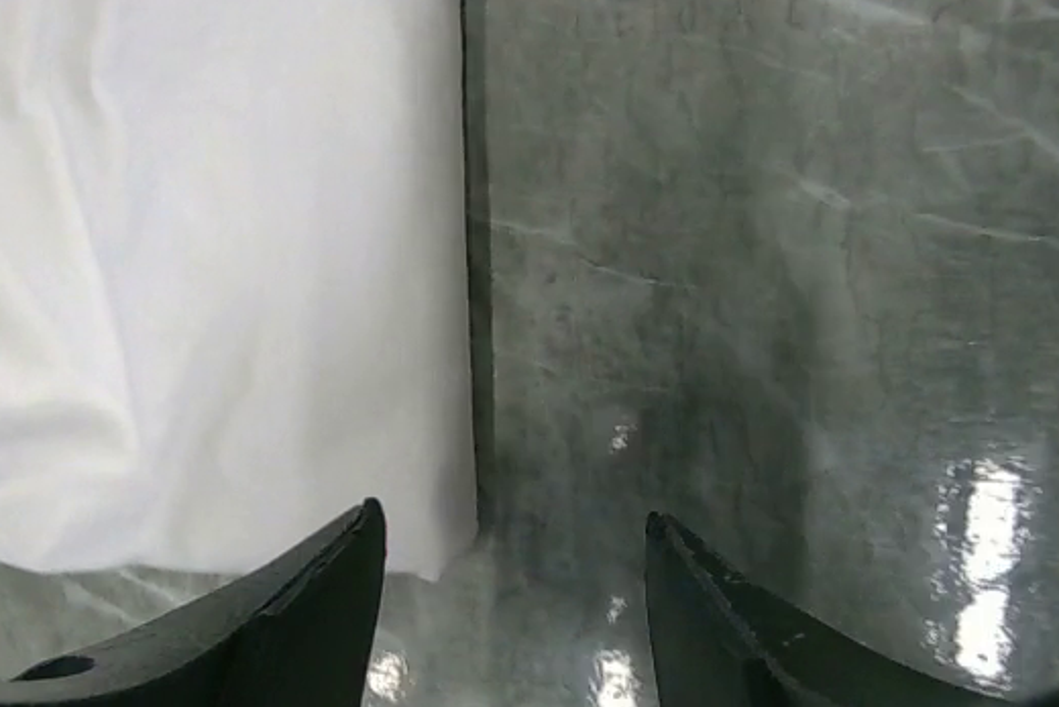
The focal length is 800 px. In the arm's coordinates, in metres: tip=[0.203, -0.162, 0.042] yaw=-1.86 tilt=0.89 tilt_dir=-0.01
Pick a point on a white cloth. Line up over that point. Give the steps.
White cloth: at (184, 257)
Going straight down, the gripper lands at: (568, 508)
Gap right in the picture ≈ -0.095 m
Gap up in the picture ≈ 0.058 m
Picture right, in the arm's axes = (cos(yaw), sin(yaw)) = (cos(-1.86), sin(-1.86)) = (-0.285, -0.958)
Picture up, in the arm's axes = (-sin(yaw), cos(yaw)) = (0.958, -0.285)
Move = gap right × picture right + gap up × picture up = -0.095 × (-0.285, -0.958) + 0.058 × (0.958, -0.285) = (0.083, 0.074) m
Target = tip + move = (0.203, -0.162) + (0.083, 0.074) = (0.286, -0.088) m
Length of the move = √(0.083² + 0.074²) = 0.111 m
Lined up to begin with (within 0.02 m)? 0.111 ≥ 0.02, so no
